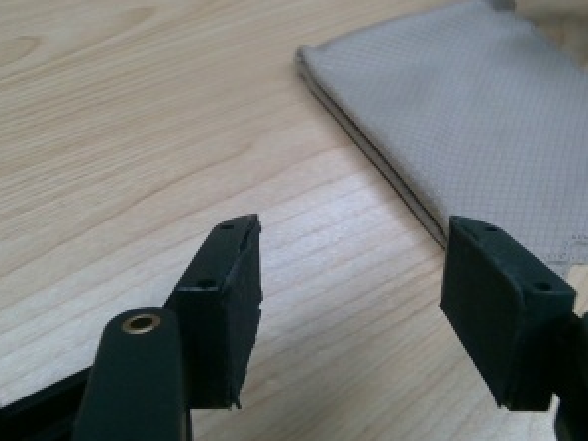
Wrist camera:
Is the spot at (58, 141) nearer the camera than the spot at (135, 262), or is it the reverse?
spot at (135, 262)
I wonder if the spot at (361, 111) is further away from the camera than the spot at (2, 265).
yes
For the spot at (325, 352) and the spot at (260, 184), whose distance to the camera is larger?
spot at (260, 184)
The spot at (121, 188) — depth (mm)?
147
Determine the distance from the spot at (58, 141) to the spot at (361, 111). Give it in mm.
112
